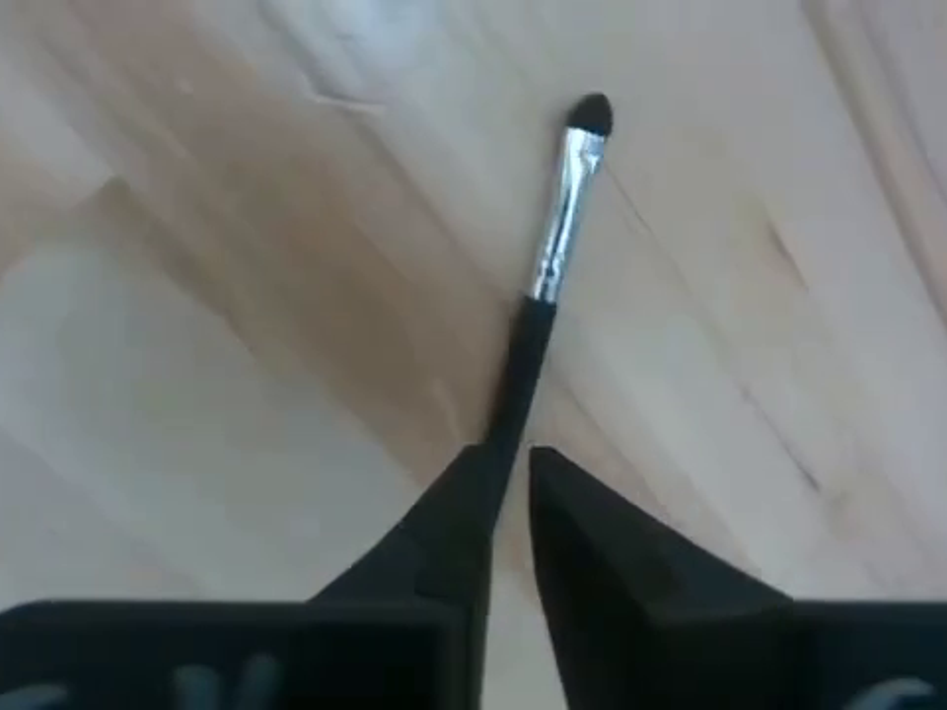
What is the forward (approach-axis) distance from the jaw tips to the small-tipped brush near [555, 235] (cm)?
2.2 cm ahead.
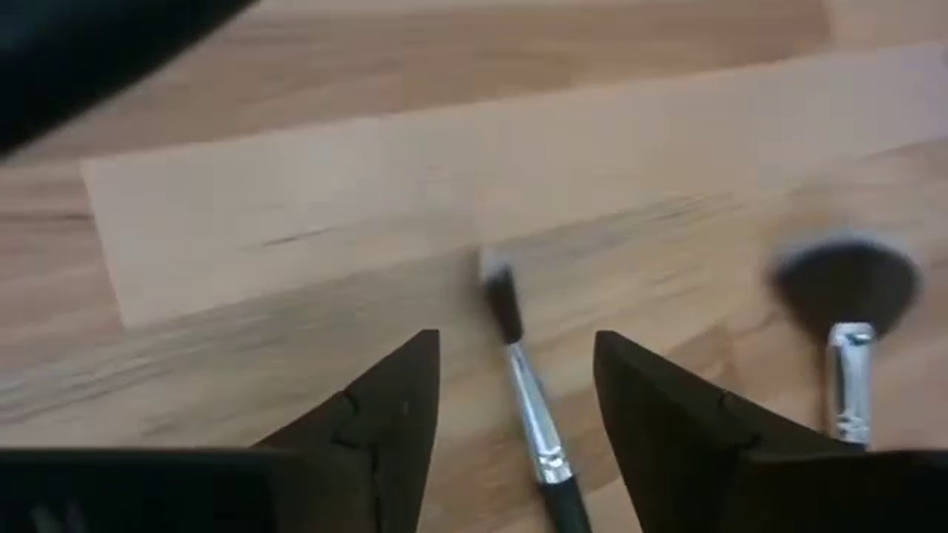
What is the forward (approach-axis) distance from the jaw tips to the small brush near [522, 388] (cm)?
2.8 cm ahead.
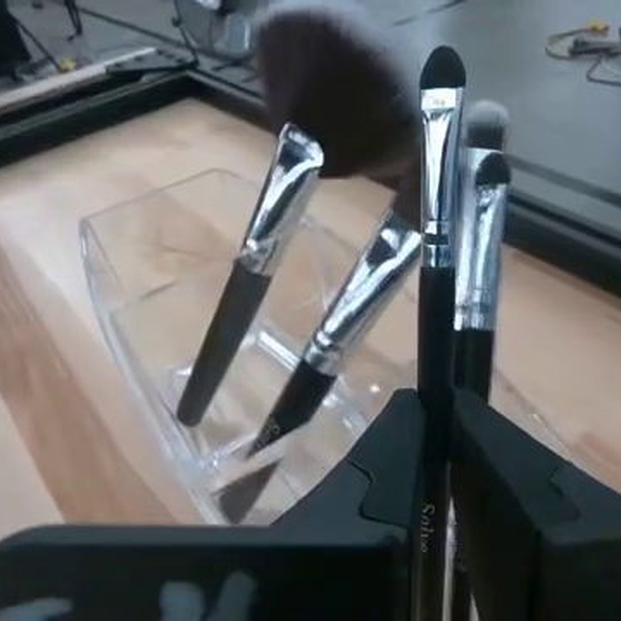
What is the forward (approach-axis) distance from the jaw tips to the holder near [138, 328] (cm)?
14.4 cm ahead.
